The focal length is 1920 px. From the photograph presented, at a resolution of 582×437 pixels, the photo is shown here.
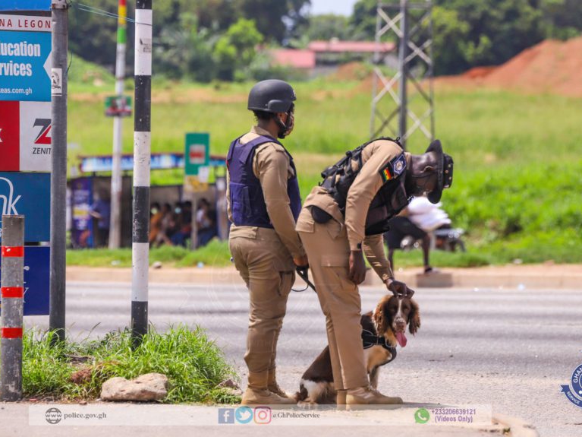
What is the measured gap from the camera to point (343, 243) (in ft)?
37.4

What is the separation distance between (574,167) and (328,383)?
158 ft

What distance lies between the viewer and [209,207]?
4591 cm

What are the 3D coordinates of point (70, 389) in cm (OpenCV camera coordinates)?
(-145, 112, 1258)

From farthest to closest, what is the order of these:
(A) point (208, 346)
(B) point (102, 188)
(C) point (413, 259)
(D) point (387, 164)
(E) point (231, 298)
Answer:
(B) point (102, 188)
(C) point (413, 259)
(E) point (231, 298)
(A) point (208, 346)
(D) point (387, 164)

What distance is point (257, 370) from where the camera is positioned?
38.6ft

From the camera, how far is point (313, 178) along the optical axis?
63.3 metres

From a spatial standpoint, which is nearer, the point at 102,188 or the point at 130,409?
the point at 130,409

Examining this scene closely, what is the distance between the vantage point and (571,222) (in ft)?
156

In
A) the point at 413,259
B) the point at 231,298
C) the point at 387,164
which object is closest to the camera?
the point at 387,164

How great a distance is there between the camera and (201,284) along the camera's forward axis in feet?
106

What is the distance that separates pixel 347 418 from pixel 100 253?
2771cm

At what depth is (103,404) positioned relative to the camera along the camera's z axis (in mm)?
12123

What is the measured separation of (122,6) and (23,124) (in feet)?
87.4

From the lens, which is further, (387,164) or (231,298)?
(231,298)

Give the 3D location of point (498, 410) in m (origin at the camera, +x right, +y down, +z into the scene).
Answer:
(1.42, 1.31, 13.18)

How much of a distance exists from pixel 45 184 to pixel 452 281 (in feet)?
60.2

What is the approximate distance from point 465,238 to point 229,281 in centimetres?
3326

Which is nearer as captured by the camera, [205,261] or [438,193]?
[438,193]

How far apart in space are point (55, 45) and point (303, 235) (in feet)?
11.1

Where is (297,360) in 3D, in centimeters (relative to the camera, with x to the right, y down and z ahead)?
(6, 126, 1702)

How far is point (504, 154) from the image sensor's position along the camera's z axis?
78.3 meters

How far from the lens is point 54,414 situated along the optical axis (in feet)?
37.3
